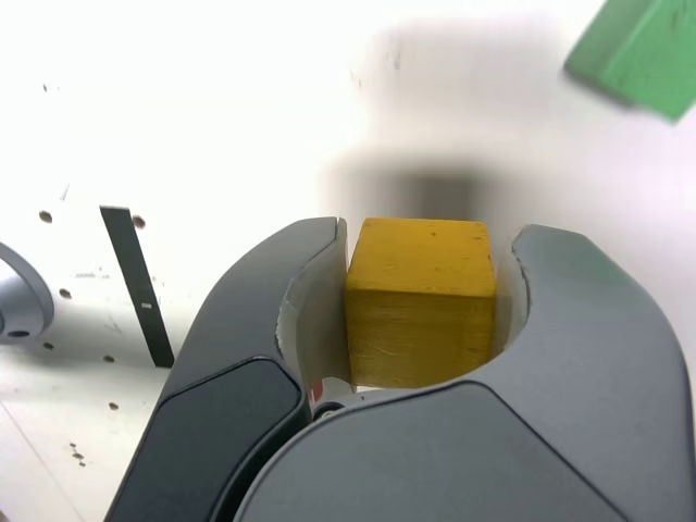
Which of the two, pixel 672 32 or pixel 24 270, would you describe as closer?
pixel 672 32

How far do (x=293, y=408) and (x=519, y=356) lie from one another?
1.40 inches

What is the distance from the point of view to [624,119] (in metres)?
0.210

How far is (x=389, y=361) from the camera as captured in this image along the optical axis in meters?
0.120

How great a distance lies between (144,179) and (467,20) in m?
0.198

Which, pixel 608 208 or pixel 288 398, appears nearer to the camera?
pixel 288 398

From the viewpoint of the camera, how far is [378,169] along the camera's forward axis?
23.7cm

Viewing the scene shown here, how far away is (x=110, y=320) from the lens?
1.072 feet

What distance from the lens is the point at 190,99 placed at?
225 mm

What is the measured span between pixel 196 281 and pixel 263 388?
24.5cm

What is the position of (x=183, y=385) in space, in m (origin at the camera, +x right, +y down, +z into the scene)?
(-0.027, 0.021, 0.071)

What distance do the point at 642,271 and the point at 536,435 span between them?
0.850 ft

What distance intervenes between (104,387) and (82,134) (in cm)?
23.9

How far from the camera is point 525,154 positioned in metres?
0.225

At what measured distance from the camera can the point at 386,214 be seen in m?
0.254

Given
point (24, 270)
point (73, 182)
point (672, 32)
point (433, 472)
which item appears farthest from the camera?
point (24, 270)

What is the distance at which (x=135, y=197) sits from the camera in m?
0.262

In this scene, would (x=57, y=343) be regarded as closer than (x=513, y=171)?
No

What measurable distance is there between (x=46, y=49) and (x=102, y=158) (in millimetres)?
59

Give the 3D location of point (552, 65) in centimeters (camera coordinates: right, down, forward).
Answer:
(9.9, -9.3, 20.0)

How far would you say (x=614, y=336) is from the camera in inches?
2.60

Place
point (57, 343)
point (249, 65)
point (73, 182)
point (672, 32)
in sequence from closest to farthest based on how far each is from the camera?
point (672, 32), point (249, 65), point (73, 182), point (57, 343)

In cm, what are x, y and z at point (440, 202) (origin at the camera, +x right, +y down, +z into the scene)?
(5.6, -3.4, 24.6)
